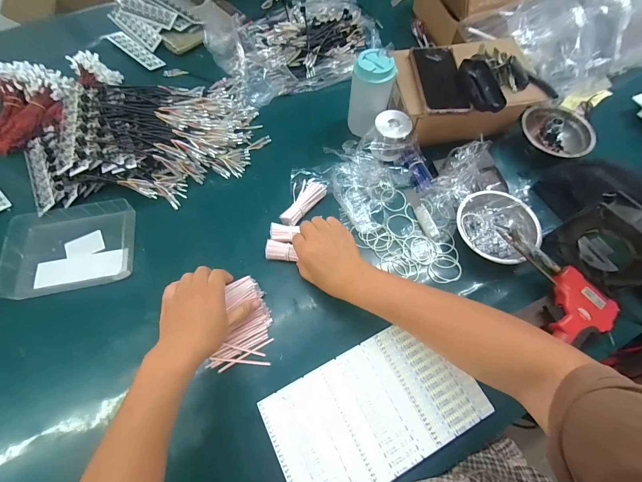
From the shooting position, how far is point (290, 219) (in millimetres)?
492

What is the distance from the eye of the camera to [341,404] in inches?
14.61

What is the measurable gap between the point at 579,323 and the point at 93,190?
800mm

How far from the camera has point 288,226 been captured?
484mm

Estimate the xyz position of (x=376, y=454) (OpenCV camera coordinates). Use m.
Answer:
(0.066, 0.251, 0.349)

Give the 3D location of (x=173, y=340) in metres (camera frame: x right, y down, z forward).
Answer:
(-0.163, 0.110, 0.327)

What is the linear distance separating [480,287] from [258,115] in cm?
52.7

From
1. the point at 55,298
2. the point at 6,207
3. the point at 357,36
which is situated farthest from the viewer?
the point at 357,36

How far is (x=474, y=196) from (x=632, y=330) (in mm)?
294

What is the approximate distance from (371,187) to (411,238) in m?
0.118

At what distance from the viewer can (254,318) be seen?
44.2 centimetres

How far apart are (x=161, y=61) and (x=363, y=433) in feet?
2.707

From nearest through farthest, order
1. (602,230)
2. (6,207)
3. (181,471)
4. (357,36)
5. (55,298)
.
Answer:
(181,471), (602,230), (55,298), (6,207), (357,36)

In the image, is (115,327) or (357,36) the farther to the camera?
(357,36)

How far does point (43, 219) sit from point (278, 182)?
1.335ft

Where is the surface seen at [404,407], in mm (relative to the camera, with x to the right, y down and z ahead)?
(104, 208, 369)

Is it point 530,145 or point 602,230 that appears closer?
point 602,230

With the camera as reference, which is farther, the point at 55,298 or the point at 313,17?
the point at 313,17

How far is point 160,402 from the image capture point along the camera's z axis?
0.286 m

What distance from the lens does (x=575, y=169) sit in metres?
0.485

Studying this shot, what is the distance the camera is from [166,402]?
11.45 inches

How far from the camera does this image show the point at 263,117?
24.28 inches

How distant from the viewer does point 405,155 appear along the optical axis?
0.555 m
